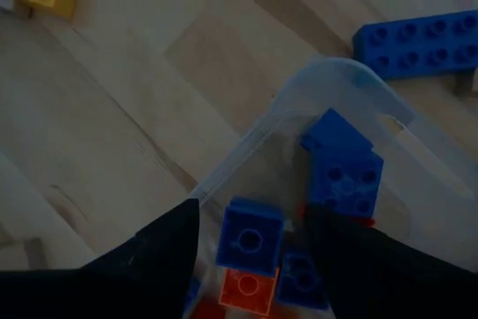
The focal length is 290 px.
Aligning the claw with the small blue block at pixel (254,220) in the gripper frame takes 0.4 centimetres to the right and 2.8 centimetres down.
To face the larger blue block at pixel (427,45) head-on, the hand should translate 10.6 centimetres to the right and 6.1 centimetres up.
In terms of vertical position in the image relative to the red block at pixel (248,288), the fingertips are further up.
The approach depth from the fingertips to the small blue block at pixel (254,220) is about 3.8 centimetres.
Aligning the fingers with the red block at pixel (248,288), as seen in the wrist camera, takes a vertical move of 8.0 centimetres down.
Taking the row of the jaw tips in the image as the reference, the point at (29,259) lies below it.
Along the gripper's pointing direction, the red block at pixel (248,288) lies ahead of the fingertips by 4.3 centimetres.
